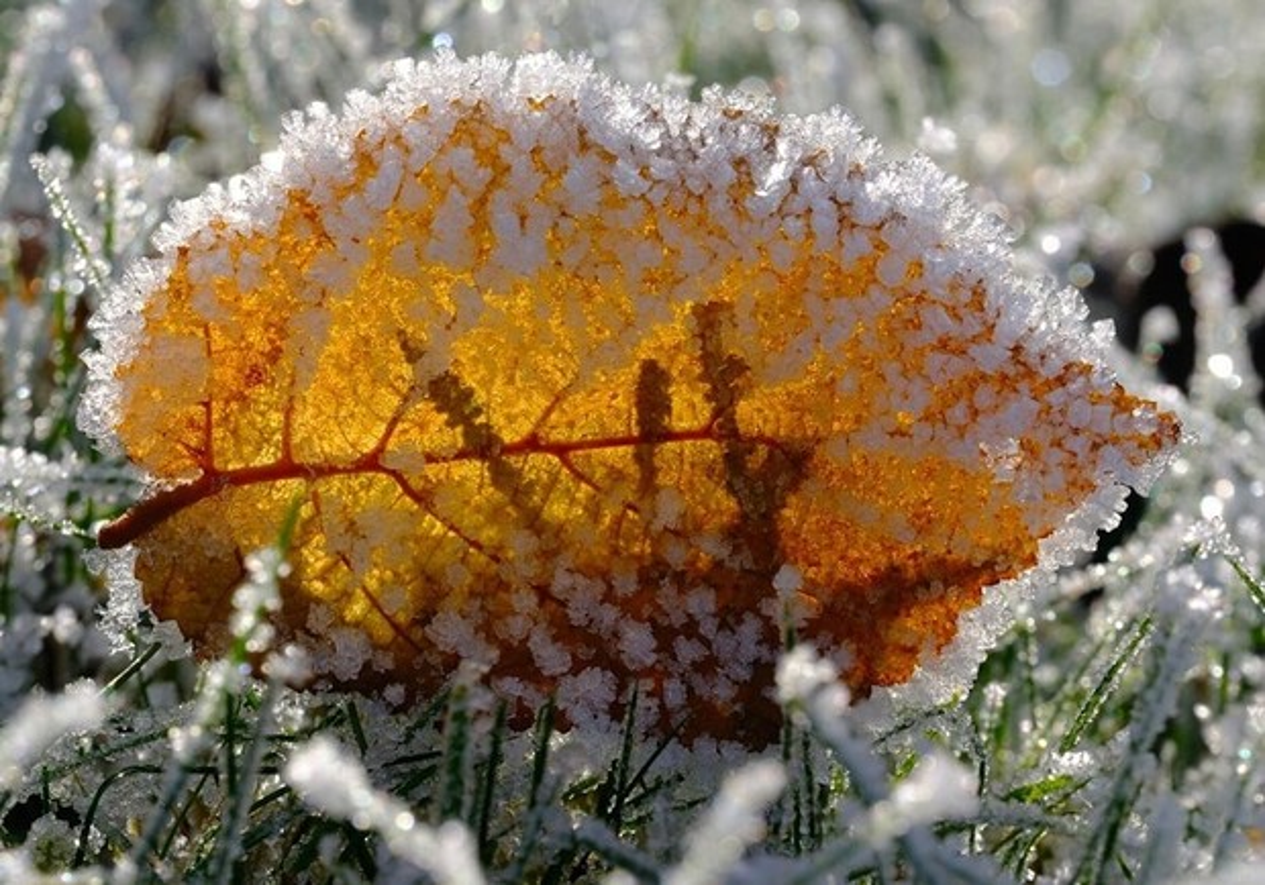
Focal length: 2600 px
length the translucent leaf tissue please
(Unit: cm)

About 5.8 centimeters

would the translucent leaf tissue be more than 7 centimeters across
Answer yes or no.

No

